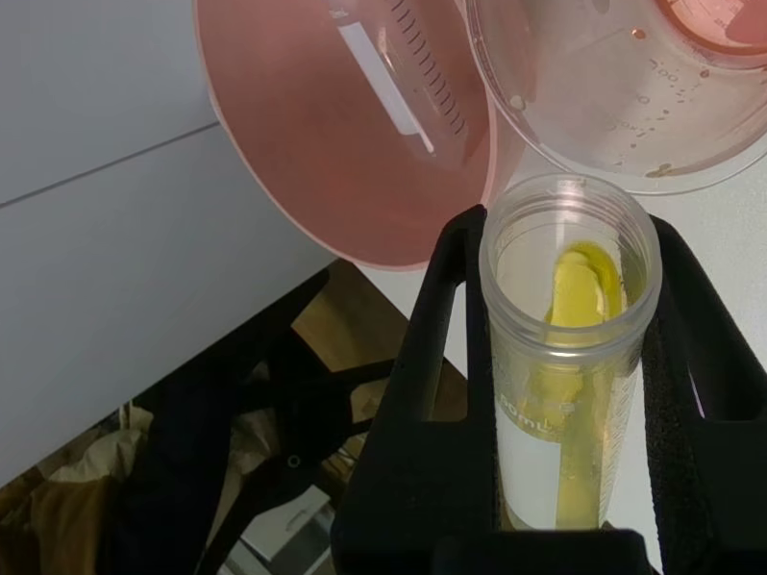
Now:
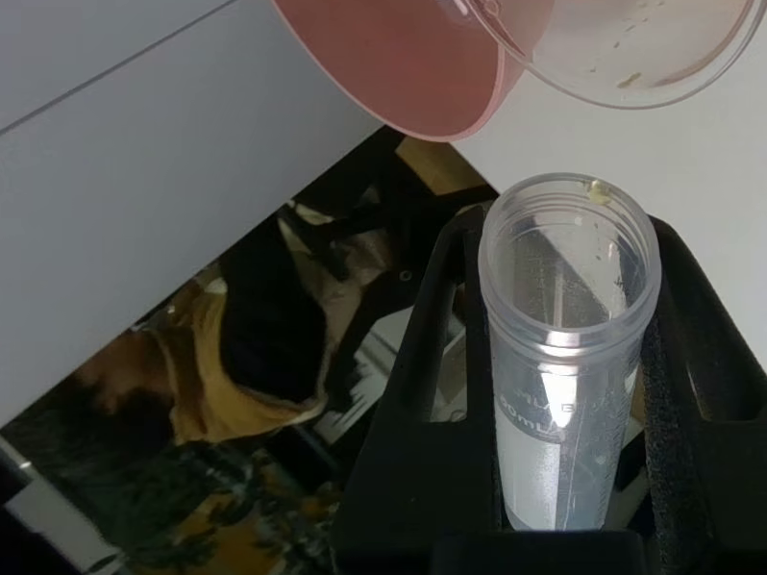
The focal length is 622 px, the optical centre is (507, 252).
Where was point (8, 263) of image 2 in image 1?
out of view
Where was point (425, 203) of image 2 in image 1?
[317, 382]
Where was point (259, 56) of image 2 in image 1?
[177, 204]
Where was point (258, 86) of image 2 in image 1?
[170, 236]
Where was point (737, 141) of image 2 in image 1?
hidden
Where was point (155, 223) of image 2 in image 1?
[16, 387]
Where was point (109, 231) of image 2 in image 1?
out of view
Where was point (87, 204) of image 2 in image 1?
out of view
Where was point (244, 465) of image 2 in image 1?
out of view
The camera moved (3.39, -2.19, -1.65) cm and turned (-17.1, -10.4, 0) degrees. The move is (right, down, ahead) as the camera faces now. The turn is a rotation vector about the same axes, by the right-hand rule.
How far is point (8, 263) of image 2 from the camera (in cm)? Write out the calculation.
In image 1: out of view, so can't triangulate
Depth by eye ≈ 43.0 cm
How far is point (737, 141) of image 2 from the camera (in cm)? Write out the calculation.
In image 1: hidden, so can't triangulate
Depth by eye ≈ 26.3 cm
